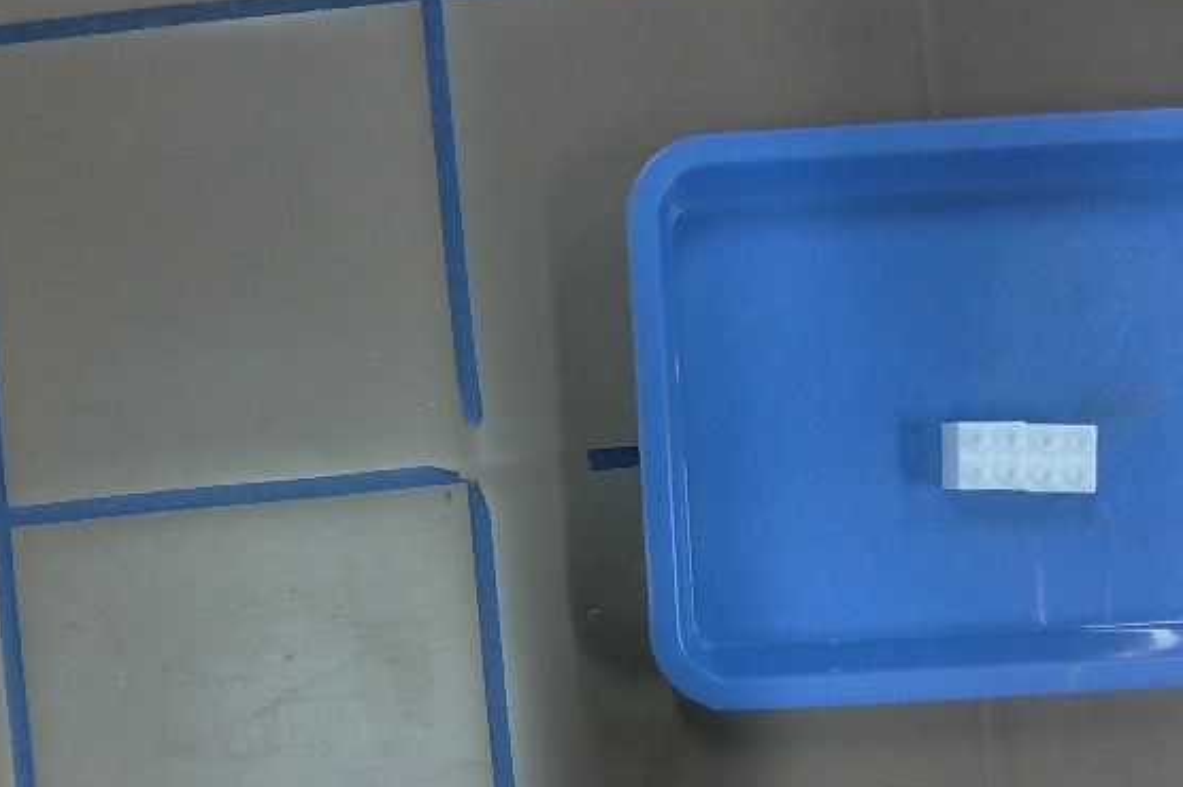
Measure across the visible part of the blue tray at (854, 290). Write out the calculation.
Real span: about 26.5 cm
Edge pixels: (903, 123), (932, 699)
Span in pixels = sqrt((932 - 903)^2 + (699 - 123)^2) = 577 px
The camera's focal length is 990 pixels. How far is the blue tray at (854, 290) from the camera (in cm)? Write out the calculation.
Distance = focal length * real span / span in pixels = 990 * 26.5 / 577 = 45.5 cm
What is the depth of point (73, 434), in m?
0.495
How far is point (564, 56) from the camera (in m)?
0.485
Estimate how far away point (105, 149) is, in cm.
49.2
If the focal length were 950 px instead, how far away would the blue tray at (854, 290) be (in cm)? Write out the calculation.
Distance = focal length * real span / span in pixels = 950 * 26.5 / 577 = 43.6 cm
